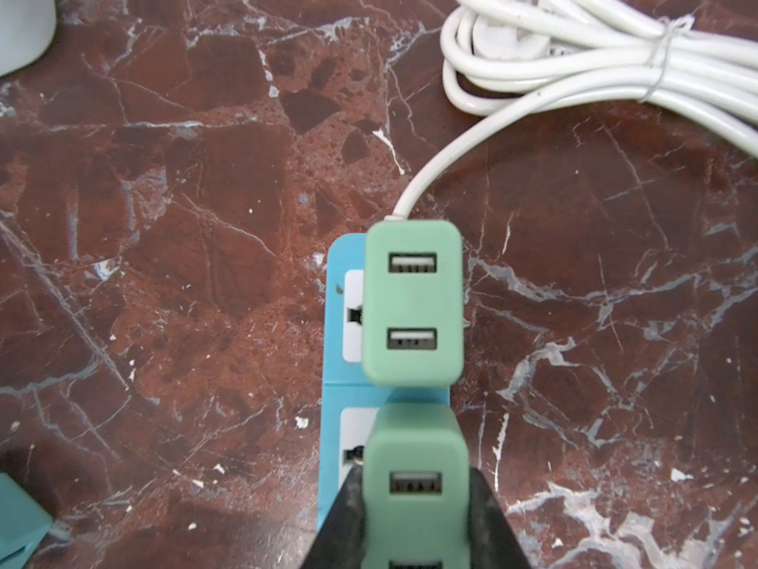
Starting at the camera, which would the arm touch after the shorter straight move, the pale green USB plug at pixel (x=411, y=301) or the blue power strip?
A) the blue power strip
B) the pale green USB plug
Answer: B) the pale green USB plug
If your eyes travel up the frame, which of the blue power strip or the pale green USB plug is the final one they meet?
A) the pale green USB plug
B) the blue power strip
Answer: A) the pale green USB plug
